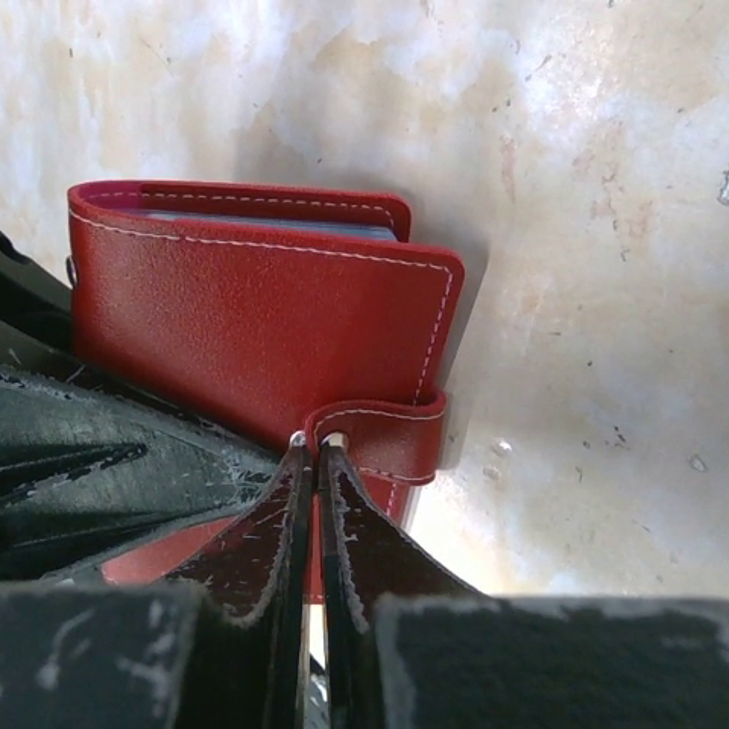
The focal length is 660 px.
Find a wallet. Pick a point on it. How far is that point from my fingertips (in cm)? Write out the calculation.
Where the fingertips would meet: pixel (318, 460), depth ≈ 14.9 cm
Wallet: pixel (266, 307), depth ≈ 13.4 cm
Ahead = object depth - fingertip depth = 13.4 - 14.9 = -1.5 cm
Right of the fingertips ≈ -1.0 cm
Down from the fingertips ≈ -3.3 cm
Straight-line distance = √(ahead² + right² + down²) = √((-1.5)² + (-1.0)² + (-3.3)²) = 3.8 cm
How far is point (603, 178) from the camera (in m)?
0.114
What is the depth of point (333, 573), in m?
0.081
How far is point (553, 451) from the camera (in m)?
0.134
